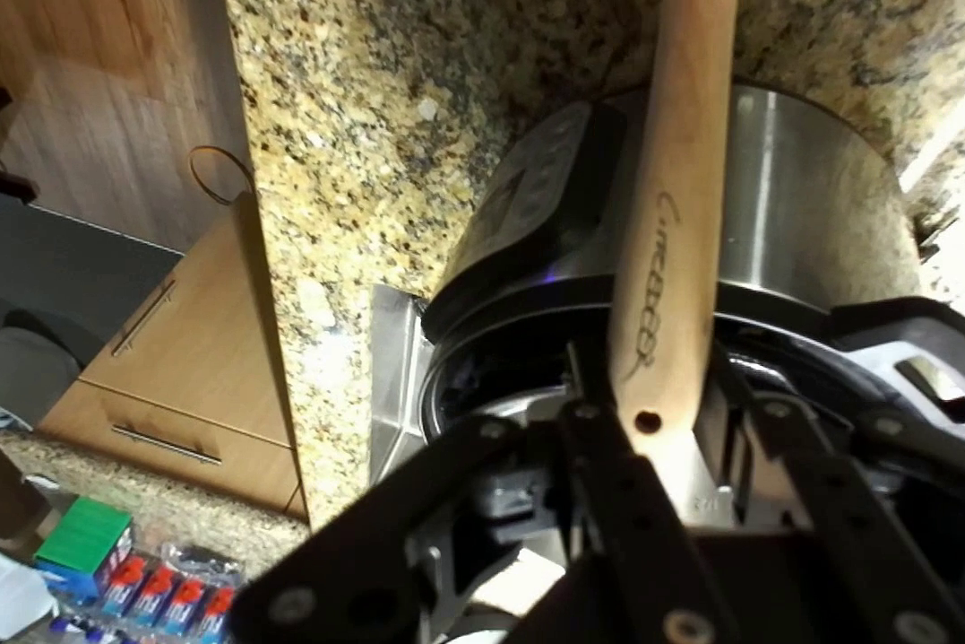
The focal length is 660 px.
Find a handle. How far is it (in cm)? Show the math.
Pixel: (166, 292)
Opposite edges: (114, 357), (175, 284)
Apparent size = √((175 - 114)² + (357 - 284)²) = 95 px
True size ≈ 19.4 cm
Depth = focal length · true size / apparent size = 660 · 19.4 / 95 = 134.8 cm
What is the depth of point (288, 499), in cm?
117.1
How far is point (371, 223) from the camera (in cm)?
50.5
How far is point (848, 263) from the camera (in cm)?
25.2
